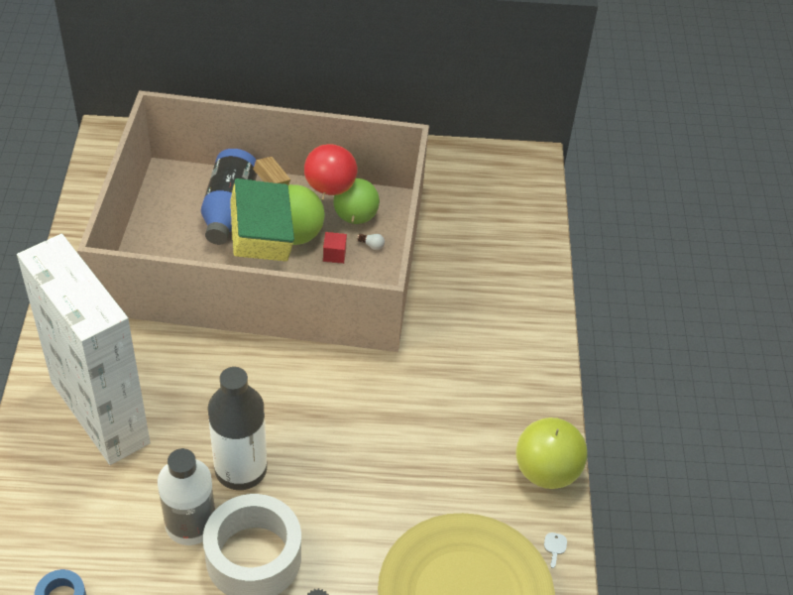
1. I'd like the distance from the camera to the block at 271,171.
Its depth is about 166 cm.
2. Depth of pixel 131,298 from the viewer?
Pixel 131,298 sits about 159 cm away.
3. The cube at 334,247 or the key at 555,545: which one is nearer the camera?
Closer: the key
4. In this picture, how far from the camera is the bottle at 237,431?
The camera is 137 cm from the bottle at 237,431.
